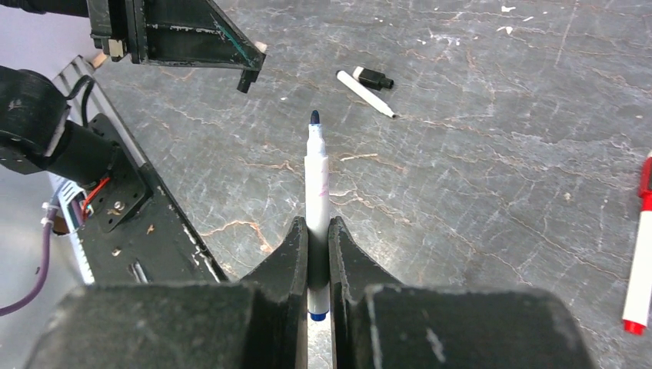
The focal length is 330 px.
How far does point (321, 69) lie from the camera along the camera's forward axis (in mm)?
352

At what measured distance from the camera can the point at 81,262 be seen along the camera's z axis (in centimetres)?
37.1

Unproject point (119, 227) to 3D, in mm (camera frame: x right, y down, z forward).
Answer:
(-228, 47, 368)

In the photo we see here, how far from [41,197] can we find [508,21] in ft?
1.96

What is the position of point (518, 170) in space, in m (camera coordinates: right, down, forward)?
(0.141, -0.011, 0.239)

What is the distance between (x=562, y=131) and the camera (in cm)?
23.9

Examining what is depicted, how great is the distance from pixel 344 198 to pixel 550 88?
18.2 cm

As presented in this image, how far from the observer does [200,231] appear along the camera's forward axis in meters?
0.33

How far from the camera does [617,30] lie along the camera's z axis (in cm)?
25.2

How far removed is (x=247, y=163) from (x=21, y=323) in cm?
31.3

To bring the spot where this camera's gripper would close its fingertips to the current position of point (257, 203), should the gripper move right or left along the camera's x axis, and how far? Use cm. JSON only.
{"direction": "left", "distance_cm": 6.1}

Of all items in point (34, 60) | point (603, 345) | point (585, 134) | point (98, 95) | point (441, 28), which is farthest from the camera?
point (34, 60)

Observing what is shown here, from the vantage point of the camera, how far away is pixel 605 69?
244 millimetres

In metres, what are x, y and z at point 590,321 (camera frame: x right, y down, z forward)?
(0.156, 0.079, 0.192)

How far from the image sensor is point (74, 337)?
0.03m

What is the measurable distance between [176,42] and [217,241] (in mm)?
176

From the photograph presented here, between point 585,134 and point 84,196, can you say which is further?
point 84,196

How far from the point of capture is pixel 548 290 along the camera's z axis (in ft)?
0.67

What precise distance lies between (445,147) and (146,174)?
33.1cm

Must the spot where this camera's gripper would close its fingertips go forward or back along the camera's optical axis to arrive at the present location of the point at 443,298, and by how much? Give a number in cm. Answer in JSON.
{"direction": "back", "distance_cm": 11.6}

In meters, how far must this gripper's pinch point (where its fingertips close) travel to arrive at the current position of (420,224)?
0.13

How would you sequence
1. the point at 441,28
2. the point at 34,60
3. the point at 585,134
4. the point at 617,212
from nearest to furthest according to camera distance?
the point at 617,212
the point at 585,134
the point at 441,28
the point at 34,60

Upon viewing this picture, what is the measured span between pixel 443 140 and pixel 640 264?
14.3 cm

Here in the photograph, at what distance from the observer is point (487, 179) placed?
245mm

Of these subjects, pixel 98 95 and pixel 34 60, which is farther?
pixel 34 60

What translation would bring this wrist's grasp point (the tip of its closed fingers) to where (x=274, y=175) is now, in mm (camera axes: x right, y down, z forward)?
(-47, -26, 171)
